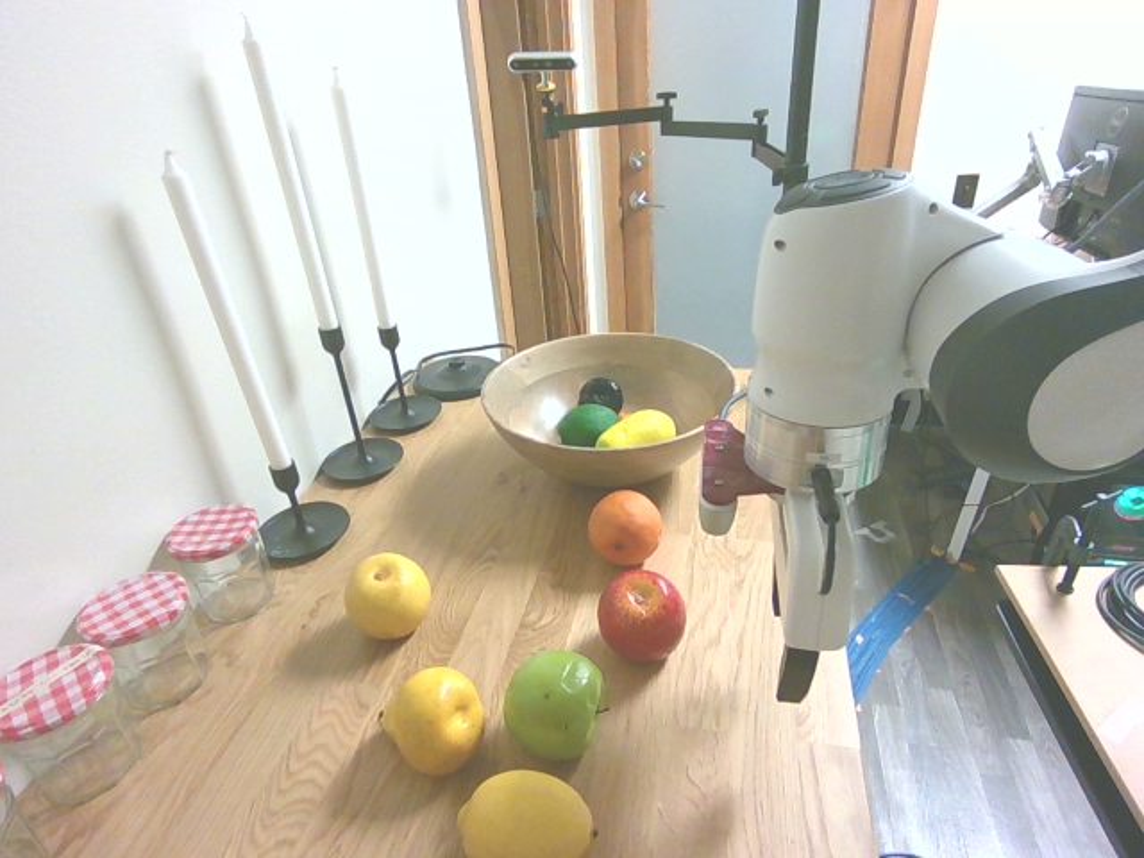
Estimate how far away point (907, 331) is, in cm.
39.8
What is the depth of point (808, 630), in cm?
40.4
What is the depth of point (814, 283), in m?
0.372
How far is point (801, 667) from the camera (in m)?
0.479
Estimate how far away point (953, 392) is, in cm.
32.8
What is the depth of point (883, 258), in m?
0.362
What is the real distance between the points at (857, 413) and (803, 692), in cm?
21.7
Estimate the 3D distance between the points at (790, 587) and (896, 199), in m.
0.214
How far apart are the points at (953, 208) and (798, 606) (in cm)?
23.2
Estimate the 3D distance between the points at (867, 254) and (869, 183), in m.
0.038
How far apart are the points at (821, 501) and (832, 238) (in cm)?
14.2
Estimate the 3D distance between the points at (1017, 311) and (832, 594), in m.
0.175
